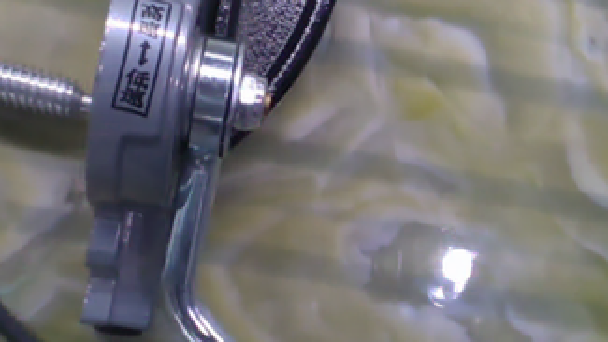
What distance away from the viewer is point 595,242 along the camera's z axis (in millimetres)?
321

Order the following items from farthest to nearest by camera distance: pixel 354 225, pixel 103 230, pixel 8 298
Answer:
pixel 354 225 → pixel 8 298 → pixel 103 230

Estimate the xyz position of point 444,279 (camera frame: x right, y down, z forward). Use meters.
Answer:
(0.051, 0.039, 0.311)

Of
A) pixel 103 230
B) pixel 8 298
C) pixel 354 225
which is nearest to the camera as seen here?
pixel 103 230

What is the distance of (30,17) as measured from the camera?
29.2 centimetres

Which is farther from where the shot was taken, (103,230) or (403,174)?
(403,174)

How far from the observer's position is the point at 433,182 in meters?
0.31

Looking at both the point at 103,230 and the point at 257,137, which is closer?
the point at 103,230

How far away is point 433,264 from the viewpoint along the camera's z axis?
1.020 ft

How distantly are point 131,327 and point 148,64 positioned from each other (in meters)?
0.10

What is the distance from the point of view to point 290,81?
0.941ft

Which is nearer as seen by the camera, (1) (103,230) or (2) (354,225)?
(1) (103,230)

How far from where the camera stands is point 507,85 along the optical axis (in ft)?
1.05

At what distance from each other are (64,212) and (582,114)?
0.19 meters

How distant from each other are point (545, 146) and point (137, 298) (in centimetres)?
16.0

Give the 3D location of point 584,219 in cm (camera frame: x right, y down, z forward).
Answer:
(10.4, 1.8, 32.1)

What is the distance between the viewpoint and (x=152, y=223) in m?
0.25

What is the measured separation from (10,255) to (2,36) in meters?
0.08

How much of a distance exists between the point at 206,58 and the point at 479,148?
0.13m

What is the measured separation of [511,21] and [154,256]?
0.528 feet

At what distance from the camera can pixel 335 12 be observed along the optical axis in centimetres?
31.0

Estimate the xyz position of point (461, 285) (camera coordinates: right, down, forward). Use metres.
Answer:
(0.057, 0.042, 0.312)

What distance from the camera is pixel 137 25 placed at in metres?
0.21
